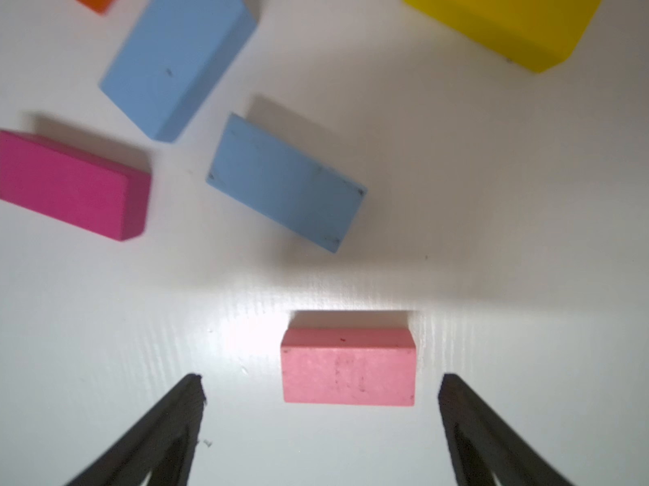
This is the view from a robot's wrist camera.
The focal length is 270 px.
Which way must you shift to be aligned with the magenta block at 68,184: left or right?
Left.

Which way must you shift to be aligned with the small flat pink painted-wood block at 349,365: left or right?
Right.

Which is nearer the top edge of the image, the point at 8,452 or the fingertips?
The fingertips are nearer the top of the image than the point at 8,452.

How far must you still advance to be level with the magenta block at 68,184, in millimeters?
Around 48 millimeters forward.

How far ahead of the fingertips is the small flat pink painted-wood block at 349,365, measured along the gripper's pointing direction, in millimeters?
Around 22 millimeters to go.

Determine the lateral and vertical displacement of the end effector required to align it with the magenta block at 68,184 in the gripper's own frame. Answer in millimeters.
Go 105 millimeters left and 57 millimeters up.

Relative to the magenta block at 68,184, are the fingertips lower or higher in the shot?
In the shot, the fingertips appear lower than the magenta block at 68,184.

